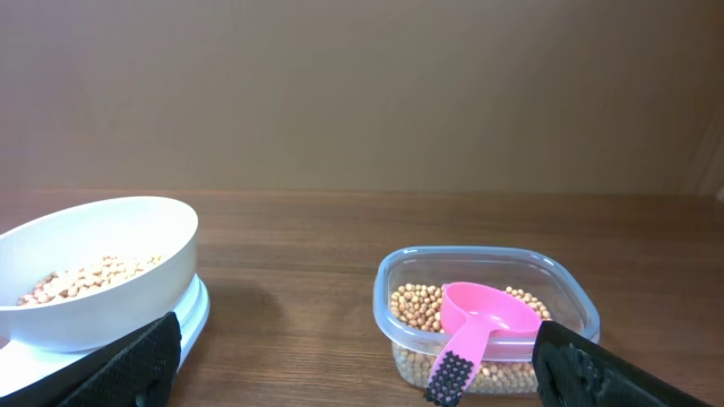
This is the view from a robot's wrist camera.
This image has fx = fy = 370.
Operator: Robot self-check: advance 30 cm in gripper direction; still short of the white scale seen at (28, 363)? True or false?
Robot: false
Operator: distance left right from fingers to the white bowl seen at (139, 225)?
Robot: 22.9 cm to the left
Operator: to point at the white scale how must the gripper move in left right and up down
Robot: 25.1 cm to the left and 15.5 cm down
Operator: Does the pink scoop lie closer than 10 cm to the tips of the claw? True or false?
Robot: false
